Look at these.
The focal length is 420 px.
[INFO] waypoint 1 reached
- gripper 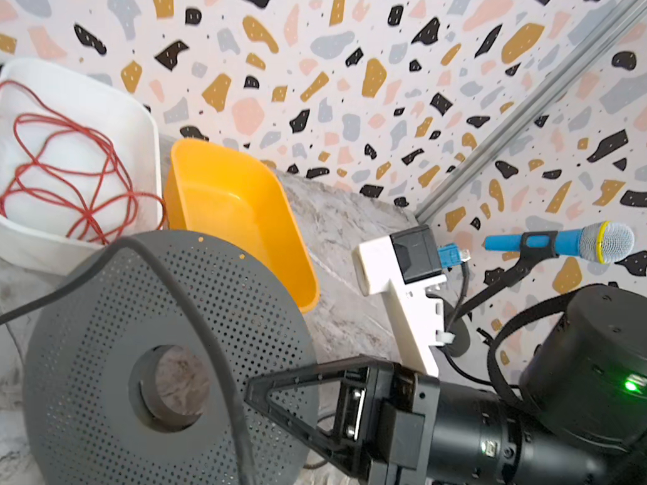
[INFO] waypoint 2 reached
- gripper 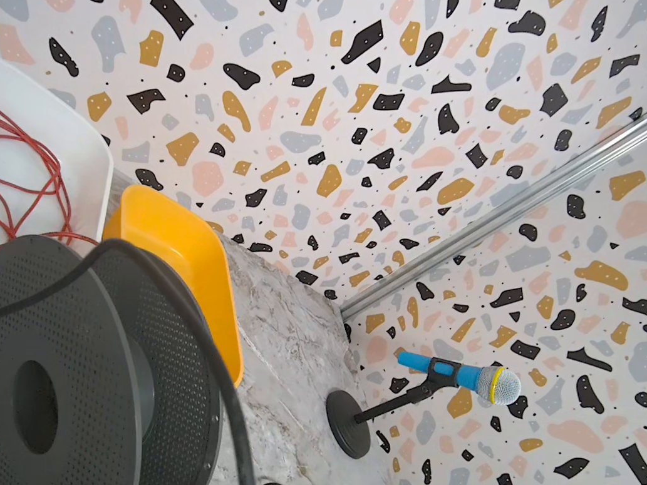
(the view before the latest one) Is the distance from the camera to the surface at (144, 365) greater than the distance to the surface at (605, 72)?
No
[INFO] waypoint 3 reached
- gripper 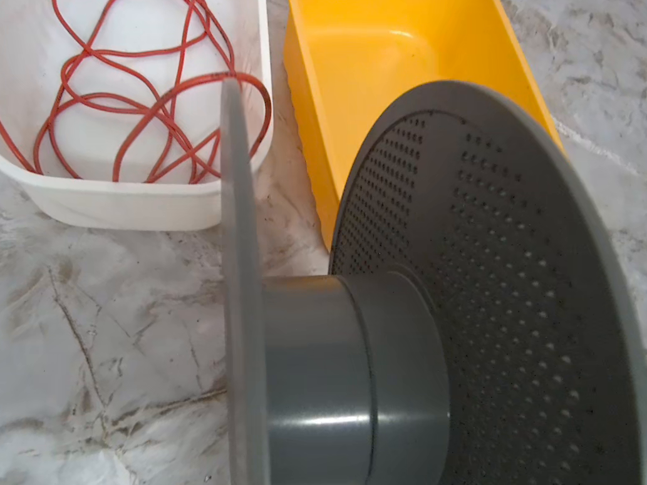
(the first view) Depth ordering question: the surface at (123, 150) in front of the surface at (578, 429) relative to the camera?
No
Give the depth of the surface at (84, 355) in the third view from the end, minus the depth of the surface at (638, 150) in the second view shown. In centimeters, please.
-61.8 cm
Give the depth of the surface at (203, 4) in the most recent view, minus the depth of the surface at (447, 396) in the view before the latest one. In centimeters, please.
-48.9 cm
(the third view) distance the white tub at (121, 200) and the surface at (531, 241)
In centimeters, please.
About 20.0 cm
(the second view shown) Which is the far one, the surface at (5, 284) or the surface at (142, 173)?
The surface at (142, 173)
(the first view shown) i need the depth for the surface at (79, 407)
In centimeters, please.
About 23.9 cm
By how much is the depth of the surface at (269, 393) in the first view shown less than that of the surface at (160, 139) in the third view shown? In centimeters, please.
5.4 cm
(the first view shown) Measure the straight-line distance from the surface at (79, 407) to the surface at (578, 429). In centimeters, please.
About 28.5 cm
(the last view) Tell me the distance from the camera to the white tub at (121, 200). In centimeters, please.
About 22.3 cm
